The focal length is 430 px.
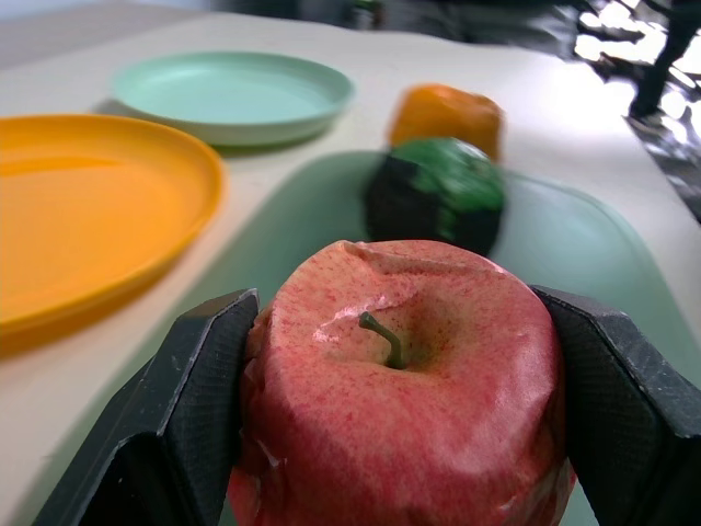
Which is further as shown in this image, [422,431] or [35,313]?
[35,313]

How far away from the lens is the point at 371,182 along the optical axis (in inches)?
6.94

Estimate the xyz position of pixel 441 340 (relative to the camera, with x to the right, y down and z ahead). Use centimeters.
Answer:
(1.7, 1.5, 8.3)

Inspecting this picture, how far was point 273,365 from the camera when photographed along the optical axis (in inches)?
2.80

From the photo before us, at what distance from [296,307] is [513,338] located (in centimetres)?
4.0

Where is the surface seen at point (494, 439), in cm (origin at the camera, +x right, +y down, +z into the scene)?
(2.1, 2.5, 6.2)

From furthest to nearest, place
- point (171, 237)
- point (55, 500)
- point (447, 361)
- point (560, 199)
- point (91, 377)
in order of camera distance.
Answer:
point (560, 199), point (171, 237), point (91, 377), point (447, 361), point (55, 500)

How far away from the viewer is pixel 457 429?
0.063 m

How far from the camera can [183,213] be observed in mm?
229

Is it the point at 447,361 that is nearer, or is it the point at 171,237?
the point at 447,361

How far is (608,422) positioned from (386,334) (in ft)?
0.132

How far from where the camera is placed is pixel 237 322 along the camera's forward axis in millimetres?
85

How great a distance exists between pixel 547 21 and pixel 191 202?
0.938 meters

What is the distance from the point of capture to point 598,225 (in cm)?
25.4

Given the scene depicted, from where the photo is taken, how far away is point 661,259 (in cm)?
23.1

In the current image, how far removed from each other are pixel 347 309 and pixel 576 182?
0.274 meters

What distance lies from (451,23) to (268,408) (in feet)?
3.301

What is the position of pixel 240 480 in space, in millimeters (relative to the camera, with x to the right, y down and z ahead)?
(-20, 38, 76)

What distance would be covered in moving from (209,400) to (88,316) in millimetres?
133

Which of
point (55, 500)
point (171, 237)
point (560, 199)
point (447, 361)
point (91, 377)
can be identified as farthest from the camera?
point (560, 199)

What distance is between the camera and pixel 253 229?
224mm

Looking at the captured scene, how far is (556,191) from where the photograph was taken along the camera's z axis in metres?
0.285
